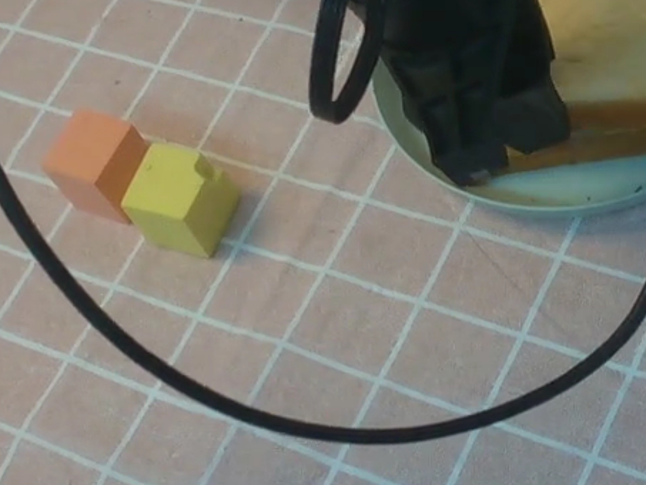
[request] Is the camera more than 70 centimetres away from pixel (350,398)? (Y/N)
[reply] N
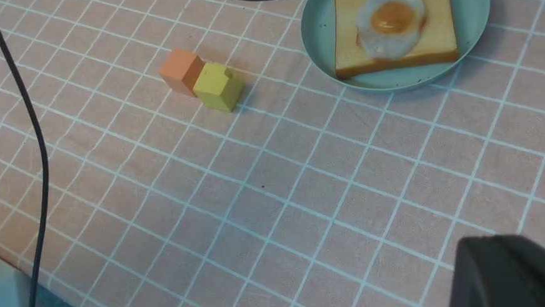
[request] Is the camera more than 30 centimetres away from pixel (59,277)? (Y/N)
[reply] Y
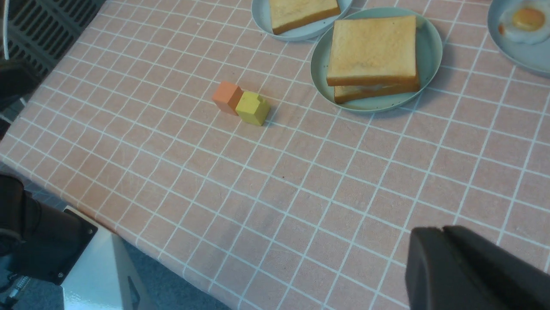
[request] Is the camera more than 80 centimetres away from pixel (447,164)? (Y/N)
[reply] N
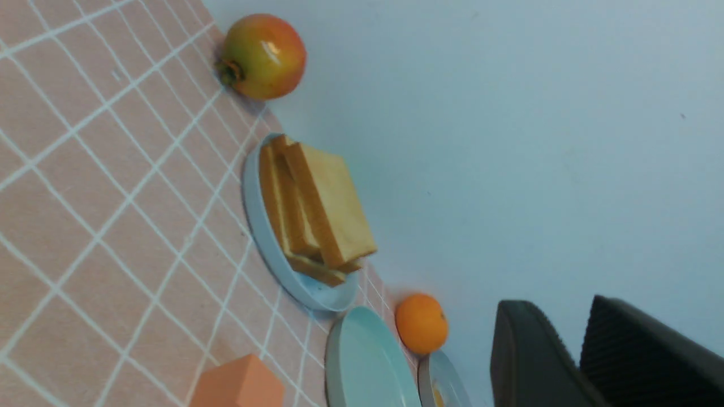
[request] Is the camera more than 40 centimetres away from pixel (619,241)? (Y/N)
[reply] Y
